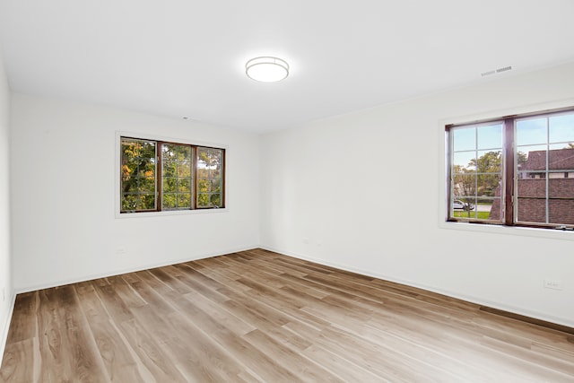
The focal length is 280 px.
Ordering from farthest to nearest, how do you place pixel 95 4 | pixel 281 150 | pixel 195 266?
pixel 281 150
pixel 195 266
pixel 95 4

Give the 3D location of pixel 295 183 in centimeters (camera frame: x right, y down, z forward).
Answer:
(17, -16, 552)

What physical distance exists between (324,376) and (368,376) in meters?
0.32

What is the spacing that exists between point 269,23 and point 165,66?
1.35 m

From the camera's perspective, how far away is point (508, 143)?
3.18 metres

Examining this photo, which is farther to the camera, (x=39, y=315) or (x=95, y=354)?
(x=39, y=315)

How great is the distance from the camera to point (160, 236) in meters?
4.79

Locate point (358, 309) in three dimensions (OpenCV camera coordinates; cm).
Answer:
(81, 133, 314)

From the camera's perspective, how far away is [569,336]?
2.52 m

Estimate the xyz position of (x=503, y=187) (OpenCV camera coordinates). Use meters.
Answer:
(2.52, -0.04, 3.22)

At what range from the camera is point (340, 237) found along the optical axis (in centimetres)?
471

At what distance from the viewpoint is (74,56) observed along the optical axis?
2.64 m

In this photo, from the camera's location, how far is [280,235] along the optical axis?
231 inches

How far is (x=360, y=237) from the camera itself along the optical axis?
174 inches

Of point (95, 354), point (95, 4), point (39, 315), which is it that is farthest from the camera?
point (39, 315)

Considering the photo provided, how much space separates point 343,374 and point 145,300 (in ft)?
8.20

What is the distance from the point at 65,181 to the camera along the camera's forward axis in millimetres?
3893

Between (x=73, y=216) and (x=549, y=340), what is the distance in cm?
566

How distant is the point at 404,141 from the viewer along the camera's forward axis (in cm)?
389

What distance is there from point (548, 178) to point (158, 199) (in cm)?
536

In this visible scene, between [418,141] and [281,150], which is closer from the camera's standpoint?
[418,141]

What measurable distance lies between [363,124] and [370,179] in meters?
0.89

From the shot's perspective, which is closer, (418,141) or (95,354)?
(95,354)
